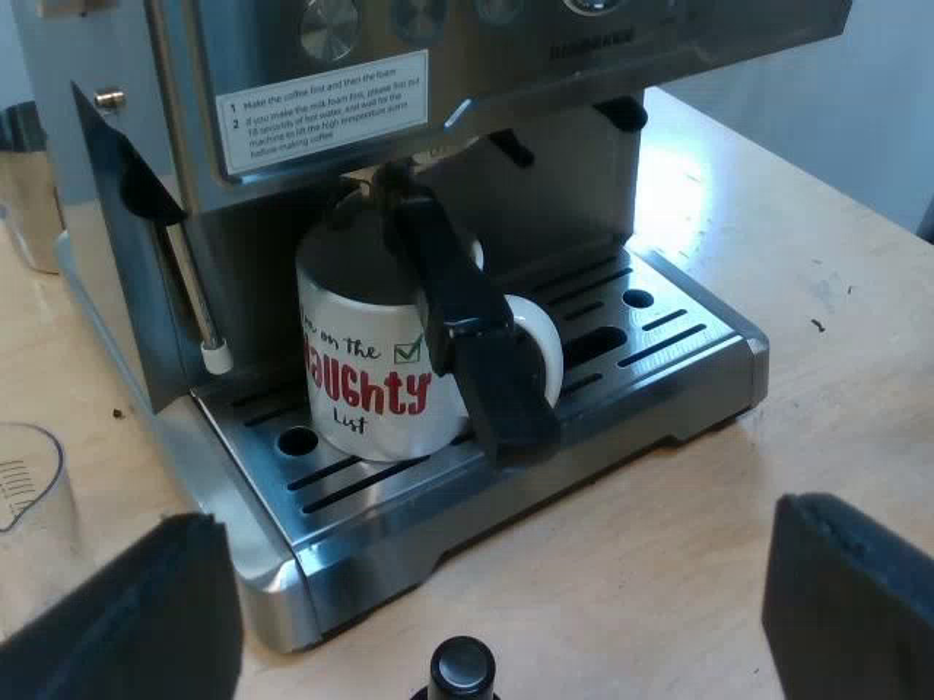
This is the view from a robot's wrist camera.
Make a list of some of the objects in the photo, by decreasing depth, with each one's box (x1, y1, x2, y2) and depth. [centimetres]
1. white mug: [296, 211, 563, 461]; 38.4 cm
2. clear measuring cup: [0, 423, 90, 639]; 33.6 cm
3. black portafilter: [375, 163, 560, 465]; 27.7 cm
4. silver espresso machine: [13, 0, 851, 650]; 24.9 cm

